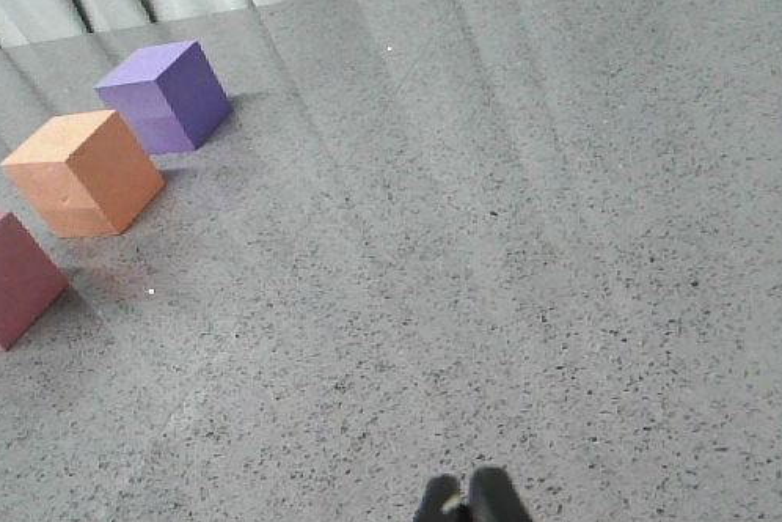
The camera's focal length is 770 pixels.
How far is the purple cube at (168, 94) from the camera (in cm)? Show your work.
Real size: about 8.2 cm
Edge pixels: (135, 53), (205, 138)
Size in pixels = sqrt((205 - 135)^2 + (138 - 53)^2) = 110 px
Distance = focal length * real size / size in pixels = 770 * 8.2 / 110 = 57.4 cm
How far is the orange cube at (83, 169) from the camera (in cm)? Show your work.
Real size: about 8.7 cm
Edge pixels: (47, 123), (127, 226)
Size in pixels = sqrt((127 - 47)^2 + (226 - 123)^2) = 130 px
Distance = focal length * real size / size in pixels = 770 * 8.7 / 130 = 51.5 cm
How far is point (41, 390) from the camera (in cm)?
42.3
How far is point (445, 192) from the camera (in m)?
0.456
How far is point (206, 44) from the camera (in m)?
0.757
